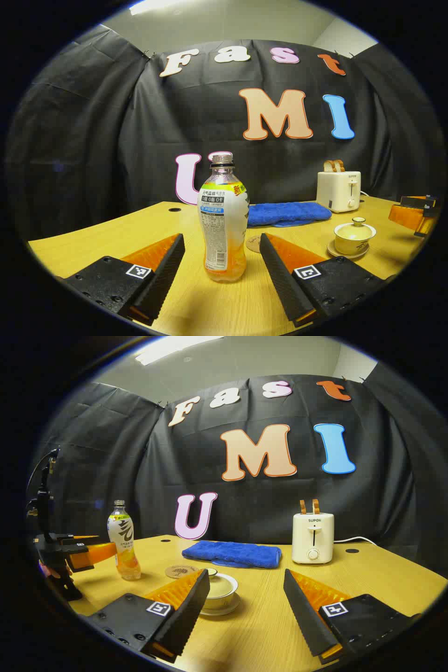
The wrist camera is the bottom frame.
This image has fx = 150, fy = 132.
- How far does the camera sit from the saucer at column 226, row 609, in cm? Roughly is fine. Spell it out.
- nineteen centimetres
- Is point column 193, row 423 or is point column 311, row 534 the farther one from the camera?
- point column 193, row 423
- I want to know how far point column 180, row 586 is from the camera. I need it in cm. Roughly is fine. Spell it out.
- eleven centimetres
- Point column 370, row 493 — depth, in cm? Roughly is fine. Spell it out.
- forty-one centimetres
